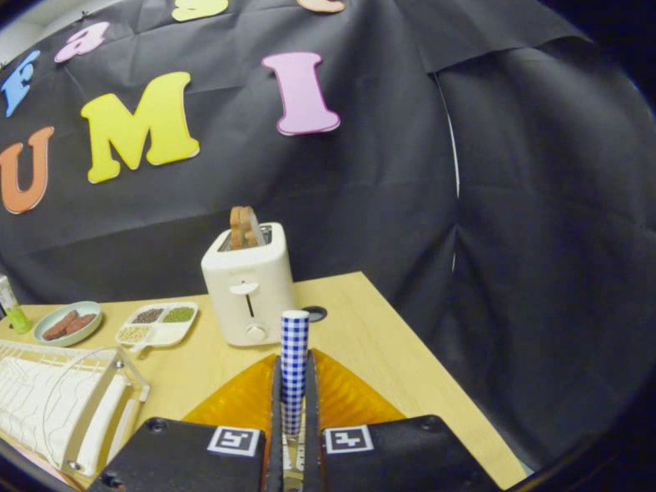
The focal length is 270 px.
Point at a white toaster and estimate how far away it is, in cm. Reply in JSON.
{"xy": [248, 271], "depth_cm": 34.1}
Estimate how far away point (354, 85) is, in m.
0.573
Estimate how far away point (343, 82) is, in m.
0.568
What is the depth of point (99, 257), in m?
0.629
